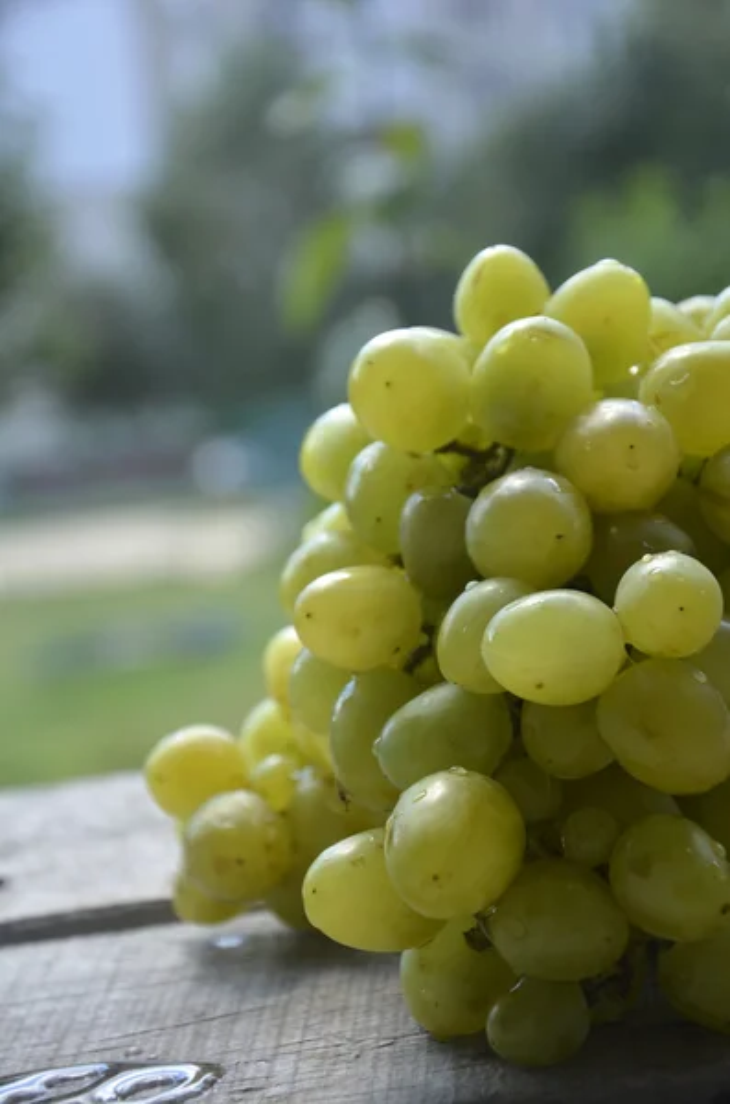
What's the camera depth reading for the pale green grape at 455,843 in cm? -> 26.7 cm
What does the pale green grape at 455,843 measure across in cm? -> 2.0 cm
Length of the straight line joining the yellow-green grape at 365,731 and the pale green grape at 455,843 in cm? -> 3.5 cm
